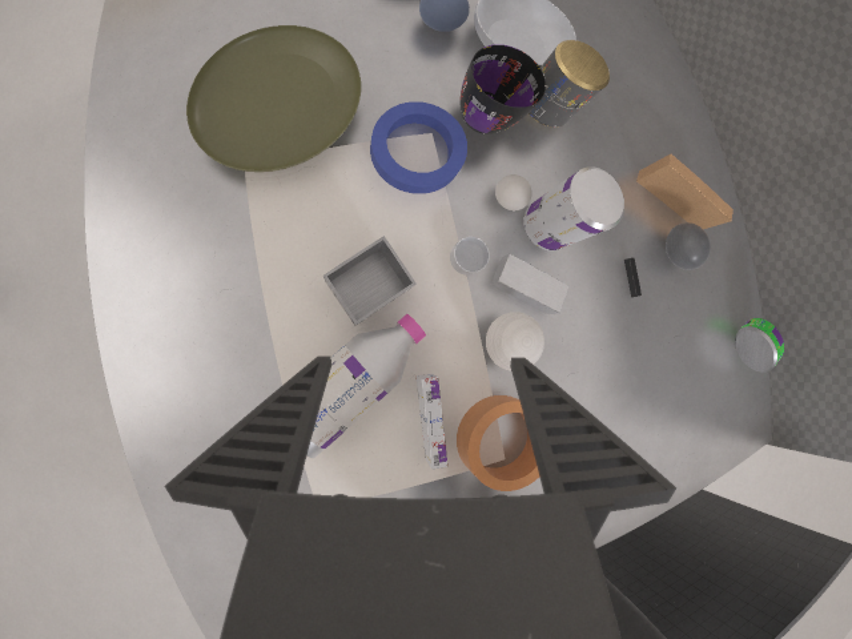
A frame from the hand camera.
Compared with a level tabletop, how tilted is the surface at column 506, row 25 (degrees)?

Approx. 1 degree.

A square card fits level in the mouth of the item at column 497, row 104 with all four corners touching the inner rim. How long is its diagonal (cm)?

Approx. 8.5 centimeters.

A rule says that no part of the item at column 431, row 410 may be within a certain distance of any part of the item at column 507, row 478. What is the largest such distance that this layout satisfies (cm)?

Approx. 2.0 centimeters.

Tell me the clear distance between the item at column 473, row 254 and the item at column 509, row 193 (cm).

Approx. 5.2 centimeters.

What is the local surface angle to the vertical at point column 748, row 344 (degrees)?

Approx. 0 degrees.

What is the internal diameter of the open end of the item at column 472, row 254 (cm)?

Approx. 3.8 centimeters.

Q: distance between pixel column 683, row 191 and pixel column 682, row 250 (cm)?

Approx. 8.7 centimeters.

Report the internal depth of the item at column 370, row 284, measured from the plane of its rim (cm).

Approx. 4.7 centimeters.

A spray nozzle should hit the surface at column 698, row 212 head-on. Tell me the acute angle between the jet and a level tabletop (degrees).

Approx. 0 degrees.

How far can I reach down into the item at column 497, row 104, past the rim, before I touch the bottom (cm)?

Approx. 8.9 centimeters.

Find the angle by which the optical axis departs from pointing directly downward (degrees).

Approx. 11 degrees.

